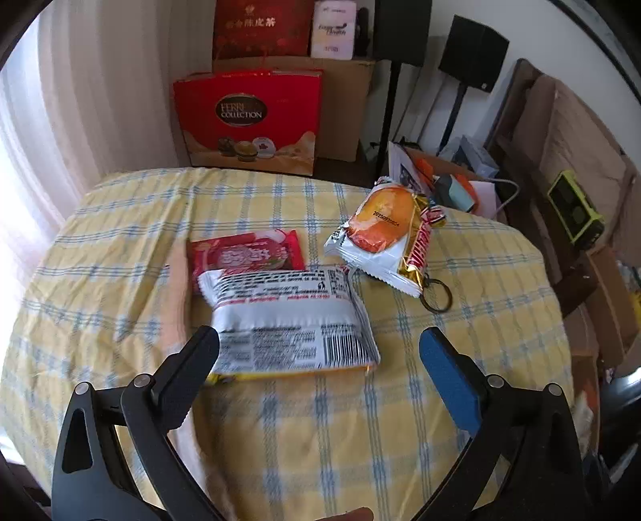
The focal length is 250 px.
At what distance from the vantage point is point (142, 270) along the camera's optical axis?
6.33 inches

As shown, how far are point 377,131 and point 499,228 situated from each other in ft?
2.108

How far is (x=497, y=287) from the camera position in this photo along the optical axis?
0.588 feet

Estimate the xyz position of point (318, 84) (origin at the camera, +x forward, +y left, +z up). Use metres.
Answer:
(0.371, -0.001, 0.317)

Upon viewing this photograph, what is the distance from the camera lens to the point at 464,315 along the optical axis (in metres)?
0.161

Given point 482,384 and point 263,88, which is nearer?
point 482,384

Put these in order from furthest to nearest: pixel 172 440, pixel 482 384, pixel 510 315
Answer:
pixel 510 315
pixel 172 440
pixel 482 384

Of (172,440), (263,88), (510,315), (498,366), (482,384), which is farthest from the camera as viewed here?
(263,88)

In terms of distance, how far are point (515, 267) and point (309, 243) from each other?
0.211m

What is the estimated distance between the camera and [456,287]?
0.176 meters

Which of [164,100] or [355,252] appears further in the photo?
[164,100]

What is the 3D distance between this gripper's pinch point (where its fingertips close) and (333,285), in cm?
2.2

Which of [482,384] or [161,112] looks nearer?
[482,384]

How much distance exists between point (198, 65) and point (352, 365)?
641 mm

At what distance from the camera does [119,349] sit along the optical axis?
120 mm

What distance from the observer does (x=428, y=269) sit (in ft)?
0.605

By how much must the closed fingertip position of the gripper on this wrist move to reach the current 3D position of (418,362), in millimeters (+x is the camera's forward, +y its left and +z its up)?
(8, -64, -31)

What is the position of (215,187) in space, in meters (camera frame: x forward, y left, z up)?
(0.224, 0.102, 0.070)

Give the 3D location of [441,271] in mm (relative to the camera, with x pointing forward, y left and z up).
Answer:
(184, -100, -10)

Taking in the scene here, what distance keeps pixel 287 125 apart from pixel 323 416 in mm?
490

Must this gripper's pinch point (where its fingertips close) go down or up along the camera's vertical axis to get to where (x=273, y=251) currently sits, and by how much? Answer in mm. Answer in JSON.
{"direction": "up", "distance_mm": 40}

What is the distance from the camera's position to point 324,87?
1.445 feet

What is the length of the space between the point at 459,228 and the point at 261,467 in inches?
10.04

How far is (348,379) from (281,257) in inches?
3.77

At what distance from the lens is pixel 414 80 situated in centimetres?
66.2

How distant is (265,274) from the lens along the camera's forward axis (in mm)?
140

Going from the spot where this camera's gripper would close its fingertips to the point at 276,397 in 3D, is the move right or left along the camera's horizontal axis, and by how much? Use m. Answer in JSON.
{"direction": "left", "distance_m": 0.023}
